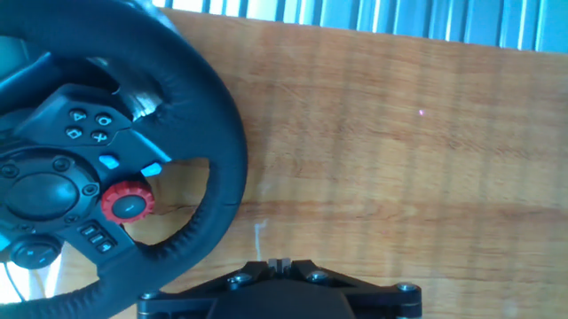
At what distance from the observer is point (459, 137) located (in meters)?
0.433

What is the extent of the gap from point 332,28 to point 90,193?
0.291 metres

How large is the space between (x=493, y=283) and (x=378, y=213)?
0.472 feet

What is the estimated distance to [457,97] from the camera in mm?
434

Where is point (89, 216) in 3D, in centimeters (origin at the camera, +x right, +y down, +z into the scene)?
(-14.3, 4.4, 29.3)

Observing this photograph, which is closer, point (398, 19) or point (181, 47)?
point (181, 47)

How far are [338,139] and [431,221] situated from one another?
132 millimetres

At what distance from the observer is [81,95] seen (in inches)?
9.48

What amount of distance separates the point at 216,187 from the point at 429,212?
242 mm

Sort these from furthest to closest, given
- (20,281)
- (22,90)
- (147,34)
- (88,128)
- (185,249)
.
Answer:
(20,281), (185,249), (22,90), (88,128), (147,34)

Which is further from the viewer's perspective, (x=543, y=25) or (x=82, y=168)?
(x=543, y=25)

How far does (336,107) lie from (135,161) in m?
0.227

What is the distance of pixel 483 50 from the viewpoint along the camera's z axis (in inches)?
17.16

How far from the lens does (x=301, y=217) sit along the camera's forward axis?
0.428 meters

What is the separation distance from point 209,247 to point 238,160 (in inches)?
3.54

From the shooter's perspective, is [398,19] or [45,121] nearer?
[45,121]

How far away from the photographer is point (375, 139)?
43.1 cm

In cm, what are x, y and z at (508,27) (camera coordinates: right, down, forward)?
(24.2, -14.0, 44.0)

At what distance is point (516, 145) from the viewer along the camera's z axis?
0.434 meters

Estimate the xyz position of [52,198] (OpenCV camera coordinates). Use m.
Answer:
(-0.154, 0.029, 0.266)

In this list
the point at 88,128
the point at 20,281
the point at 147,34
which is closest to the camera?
the point at 147,34

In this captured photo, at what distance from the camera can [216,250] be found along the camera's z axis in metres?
0.426

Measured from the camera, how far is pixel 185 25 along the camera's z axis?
42.9 cm
